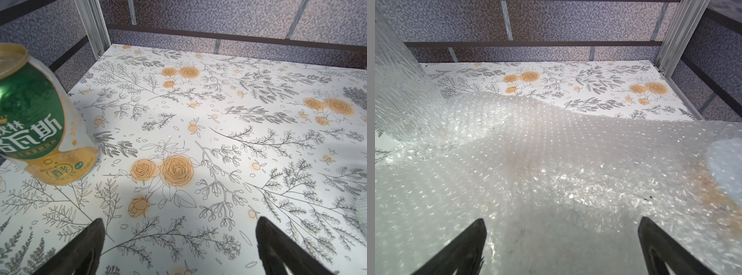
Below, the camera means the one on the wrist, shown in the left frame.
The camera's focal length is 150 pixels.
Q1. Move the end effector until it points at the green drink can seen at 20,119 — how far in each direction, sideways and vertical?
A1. left: 10.4 cm, up: 5.2 cm

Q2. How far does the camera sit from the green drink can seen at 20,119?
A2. about 10.1 cm

